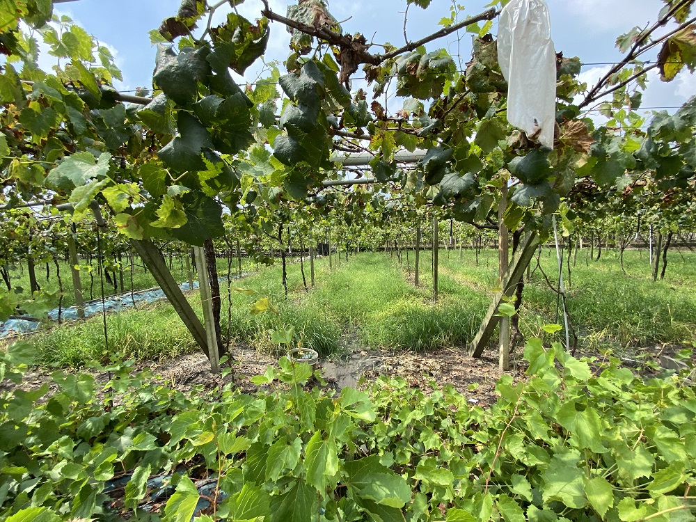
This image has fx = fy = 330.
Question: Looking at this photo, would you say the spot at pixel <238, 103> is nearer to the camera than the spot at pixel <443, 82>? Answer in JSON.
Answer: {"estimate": true}

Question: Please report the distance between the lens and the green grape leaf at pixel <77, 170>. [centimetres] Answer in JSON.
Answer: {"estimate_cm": 83.1}

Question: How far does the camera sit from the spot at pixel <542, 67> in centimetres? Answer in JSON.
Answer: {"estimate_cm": 93.0}

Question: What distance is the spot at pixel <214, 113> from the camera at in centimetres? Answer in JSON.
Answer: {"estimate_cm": 82.9}

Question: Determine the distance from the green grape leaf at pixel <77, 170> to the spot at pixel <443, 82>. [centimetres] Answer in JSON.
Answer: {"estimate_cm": 113.9}

